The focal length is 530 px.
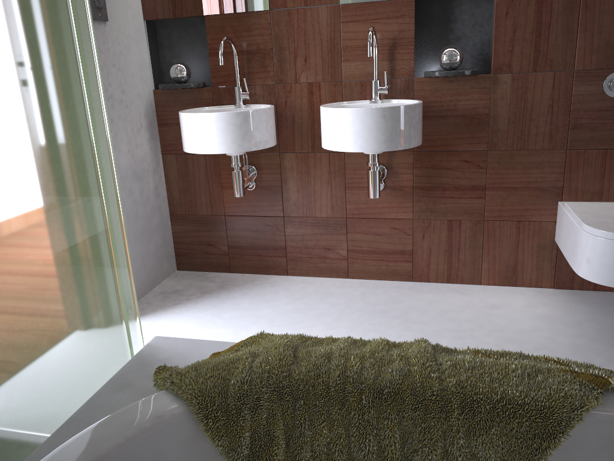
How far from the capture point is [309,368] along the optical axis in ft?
3.11

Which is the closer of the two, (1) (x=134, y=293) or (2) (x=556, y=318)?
(1) (x=134, y=293)

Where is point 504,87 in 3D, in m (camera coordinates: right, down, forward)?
(0.83, -0.60, 2.22)

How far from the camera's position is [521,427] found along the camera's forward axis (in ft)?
2.77

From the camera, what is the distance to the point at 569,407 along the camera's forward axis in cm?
83

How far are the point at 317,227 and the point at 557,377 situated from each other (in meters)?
1.79

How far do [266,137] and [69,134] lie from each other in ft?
4.40

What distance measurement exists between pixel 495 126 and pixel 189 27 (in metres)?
1.52

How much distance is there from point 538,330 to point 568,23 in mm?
1210

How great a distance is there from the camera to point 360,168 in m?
2.47

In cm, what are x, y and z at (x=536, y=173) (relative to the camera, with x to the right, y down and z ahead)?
(99, -24, 229)

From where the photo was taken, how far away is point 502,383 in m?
0.88

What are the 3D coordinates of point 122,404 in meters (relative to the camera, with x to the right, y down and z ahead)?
(-0.34, 0.32, 0.98)

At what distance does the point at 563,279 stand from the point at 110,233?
6.72 ft

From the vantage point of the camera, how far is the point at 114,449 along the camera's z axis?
0.82 m

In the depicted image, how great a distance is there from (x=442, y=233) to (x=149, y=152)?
4.78 ft

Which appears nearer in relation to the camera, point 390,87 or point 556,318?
point 556,318

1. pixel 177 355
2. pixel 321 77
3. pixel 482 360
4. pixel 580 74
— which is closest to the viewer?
pixel 482 360

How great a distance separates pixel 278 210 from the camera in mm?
2639

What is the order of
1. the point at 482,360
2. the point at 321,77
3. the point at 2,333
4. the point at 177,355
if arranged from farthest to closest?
the point at 321,77, the point at 177,355, the point at 482,360, the point at 2,333

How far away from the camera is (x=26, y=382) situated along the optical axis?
869 mm

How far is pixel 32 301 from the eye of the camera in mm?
879
